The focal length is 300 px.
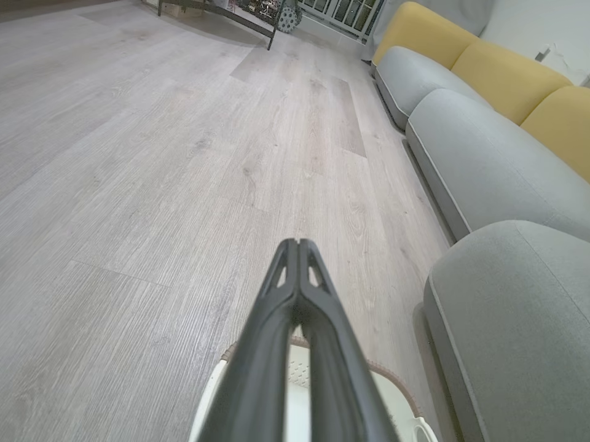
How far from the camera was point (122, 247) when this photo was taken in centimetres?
61.6

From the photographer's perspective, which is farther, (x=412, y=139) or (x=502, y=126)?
(x=412, y=139)

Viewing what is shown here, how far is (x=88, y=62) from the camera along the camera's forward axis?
42.73 inches

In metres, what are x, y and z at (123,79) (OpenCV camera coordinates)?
(-0.628, -0.520, 1.086)

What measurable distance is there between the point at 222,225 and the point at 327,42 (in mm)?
3202

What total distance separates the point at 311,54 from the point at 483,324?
2.553 metres

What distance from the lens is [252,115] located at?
125.9 centimetres

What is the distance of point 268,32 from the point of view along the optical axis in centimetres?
209.2

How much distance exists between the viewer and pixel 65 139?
0.771 meters

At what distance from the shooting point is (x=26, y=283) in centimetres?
50.4

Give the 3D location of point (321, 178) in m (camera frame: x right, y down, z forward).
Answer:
(0.097, -0.158, 1.092)

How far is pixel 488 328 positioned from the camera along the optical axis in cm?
52.3

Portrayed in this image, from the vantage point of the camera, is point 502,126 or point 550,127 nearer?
point 502,126

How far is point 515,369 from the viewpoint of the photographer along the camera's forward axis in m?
0.454

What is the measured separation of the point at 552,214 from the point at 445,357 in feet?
1.693

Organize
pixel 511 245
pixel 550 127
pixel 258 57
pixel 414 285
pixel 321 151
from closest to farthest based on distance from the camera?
pixel 511 245
pixel 414 285
pixel 321 151
pixel 550 127
pixel 258 57

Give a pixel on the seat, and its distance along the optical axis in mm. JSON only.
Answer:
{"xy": [517, 320], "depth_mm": 480}

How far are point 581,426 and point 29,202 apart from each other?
0.993 meters
